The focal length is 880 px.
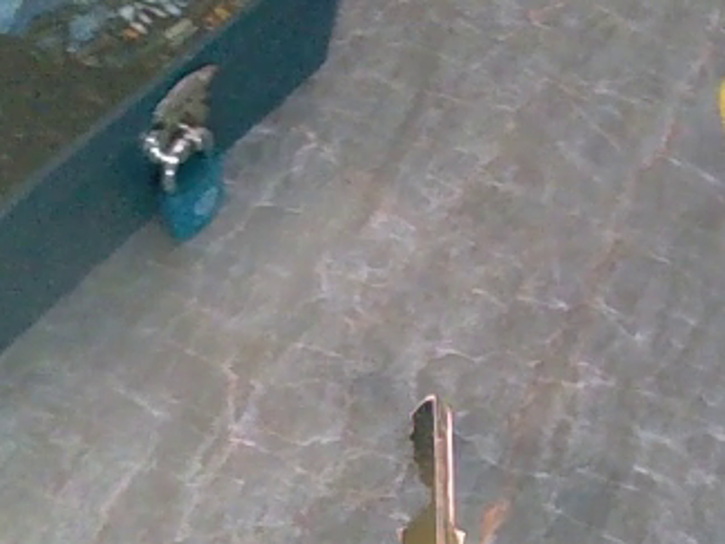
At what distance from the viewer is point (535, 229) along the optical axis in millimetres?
321

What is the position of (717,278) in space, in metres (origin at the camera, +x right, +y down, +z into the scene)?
(0.135, 0.002, 0.328)

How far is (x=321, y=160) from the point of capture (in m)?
0.314

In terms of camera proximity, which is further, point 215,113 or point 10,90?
point 215,113

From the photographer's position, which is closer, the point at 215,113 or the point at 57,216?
the point at 57,216

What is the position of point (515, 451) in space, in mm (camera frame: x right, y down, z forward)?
(51, 60, 287)

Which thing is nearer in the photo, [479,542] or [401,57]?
[479,542]

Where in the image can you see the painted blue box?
(21,32)

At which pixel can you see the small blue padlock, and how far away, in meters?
[193,189], 0.274 meters

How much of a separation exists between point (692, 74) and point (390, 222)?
0.151 m

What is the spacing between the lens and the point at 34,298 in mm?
260

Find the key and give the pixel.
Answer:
(432, 504)

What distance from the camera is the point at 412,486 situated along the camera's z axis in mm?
276

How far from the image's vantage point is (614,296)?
0.316m

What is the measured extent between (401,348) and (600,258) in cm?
8.5

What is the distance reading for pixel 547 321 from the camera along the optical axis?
1.009 feet

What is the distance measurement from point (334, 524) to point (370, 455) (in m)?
0.025

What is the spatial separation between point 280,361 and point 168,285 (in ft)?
0.141

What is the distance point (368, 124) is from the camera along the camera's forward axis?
32.3cm

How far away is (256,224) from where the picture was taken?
0.300m
